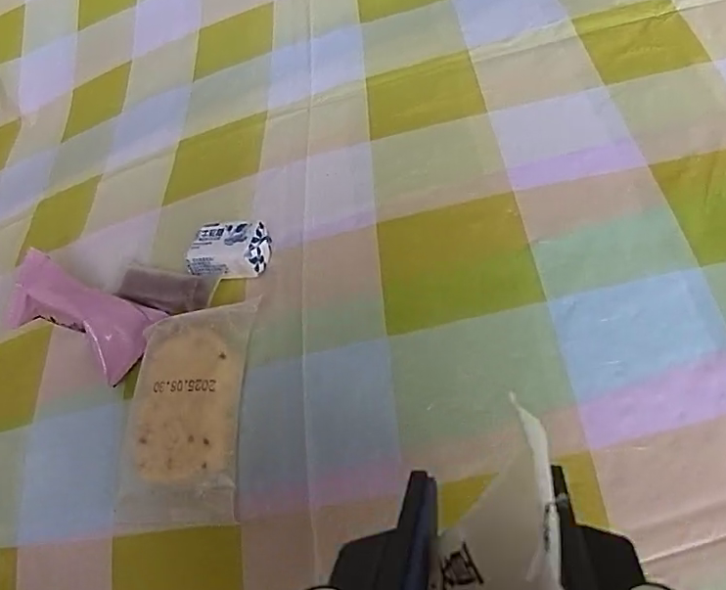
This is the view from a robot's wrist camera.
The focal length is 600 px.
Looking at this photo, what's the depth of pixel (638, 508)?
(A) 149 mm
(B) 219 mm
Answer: (A) 149 mm
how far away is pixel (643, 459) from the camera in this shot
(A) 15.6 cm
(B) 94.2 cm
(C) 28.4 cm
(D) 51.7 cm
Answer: (A) 15.6 cm
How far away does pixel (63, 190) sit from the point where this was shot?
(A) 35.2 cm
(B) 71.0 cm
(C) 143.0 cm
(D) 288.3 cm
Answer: (A) 35.2 cm
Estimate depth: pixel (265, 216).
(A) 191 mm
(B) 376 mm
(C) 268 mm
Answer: (C) 268 mm
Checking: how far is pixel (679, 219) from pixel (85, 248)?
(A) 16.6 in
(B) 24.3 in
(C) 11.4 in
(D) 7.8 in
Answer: (C) 11.4 in
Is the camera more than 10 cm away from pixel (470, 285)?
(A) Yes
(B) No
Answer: (A) Yes
